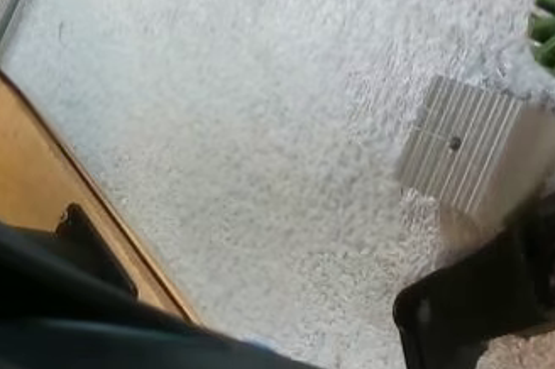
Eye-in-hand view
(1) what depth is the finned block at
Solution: About 13.3 inches.
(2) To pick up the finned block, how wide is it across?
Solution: Somewhere near 1.8 inches.
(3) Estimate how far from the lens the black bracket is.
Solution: 13.1 inches from the camera.
